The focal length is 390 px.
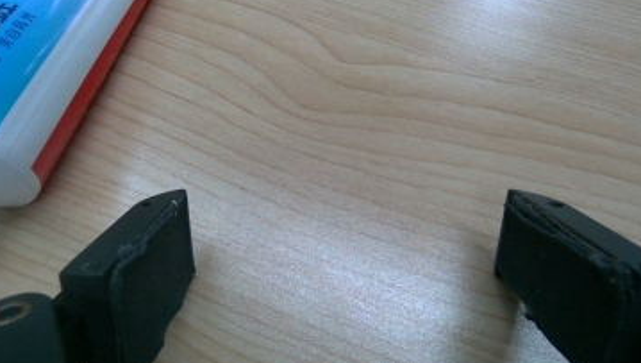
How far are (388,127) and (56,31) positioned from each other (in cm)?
10.0

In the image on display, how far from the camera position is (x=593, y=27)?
0.15 metres

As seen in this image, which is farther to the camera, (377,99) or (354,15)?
(354,15)

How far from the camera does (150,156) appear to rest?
0.392 feet

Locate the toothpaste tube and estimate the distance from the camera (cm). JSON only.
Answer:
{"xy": [20, 74], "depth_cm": 9.6}

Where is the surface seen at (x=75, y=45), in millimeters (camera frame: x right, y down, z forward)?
(-71, -39, 110)

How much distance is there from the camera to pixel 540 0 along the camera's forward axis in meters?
0.16

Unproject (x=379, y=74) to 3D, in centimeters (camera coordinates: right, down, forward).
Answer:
(2.1, -3.8, 13.8)

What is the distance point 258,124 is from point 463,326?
8.4 cm

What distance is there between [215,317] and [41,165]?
2.39 inches

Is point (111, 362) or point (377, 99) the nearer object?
point (111, 362)

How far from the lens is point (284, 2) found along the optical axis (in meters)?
0.16

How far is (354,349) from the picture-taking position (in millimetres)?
94

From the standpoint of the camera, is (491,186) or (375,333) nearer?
(375,333)

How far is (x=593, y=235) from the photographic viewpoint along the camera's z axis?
0.07m

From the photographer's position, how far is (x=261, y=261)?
0.10 m

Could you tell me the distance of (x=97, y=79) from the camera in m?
0.12

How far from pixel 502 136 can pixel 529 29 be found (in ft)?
0.18
